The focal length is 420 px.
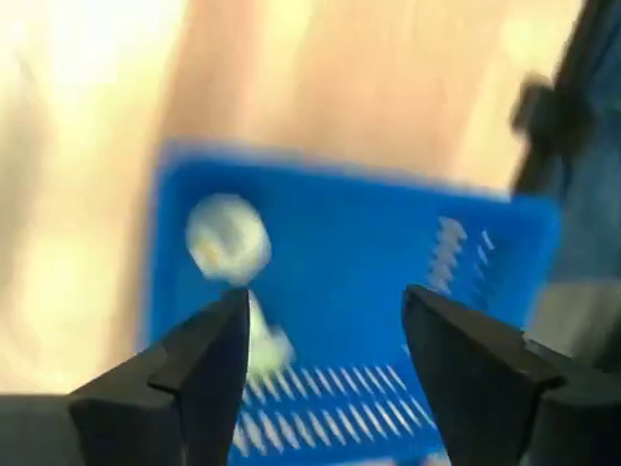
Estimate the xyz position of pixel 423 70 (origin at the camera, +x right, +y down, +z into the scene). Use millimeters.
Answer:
(50, -73, 191)

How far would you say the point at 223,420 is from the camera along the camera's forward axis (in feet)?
0.26

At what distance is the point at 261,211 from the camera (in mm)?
177

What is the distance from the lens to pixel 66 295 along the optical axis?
159 millimetres

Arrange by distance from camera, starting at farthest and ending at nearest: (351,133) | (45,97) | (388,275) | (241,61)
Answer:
(388,275) → (351,133) → (241,61) → (45,97)

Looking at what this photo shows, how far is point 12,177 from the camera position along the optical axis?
0.14 metres

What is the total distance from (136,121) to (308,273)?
0.10 meters

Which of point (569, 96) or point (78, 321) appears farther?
point (569, 96)

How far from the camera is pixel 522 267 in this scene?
0.18 m

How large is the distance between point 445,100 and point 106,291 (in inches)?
6.81

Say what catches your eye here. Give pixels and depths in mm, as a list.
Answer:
- blue basket (386, 285): 216 mm

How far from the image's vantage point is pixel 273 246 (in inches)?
7.28

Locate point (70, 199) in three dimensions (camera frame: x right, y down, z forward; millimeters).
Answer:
(-89, -12, 149)

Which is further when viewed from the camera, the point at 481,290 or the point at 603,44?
the point at 603,44

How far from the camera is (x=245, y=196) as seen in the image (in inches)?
6.70

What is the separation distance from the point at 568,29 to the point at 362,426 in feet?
0.72

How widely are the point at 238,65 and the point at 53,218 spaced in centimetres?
9.0

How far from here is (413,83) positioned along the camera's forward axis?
0.19 m
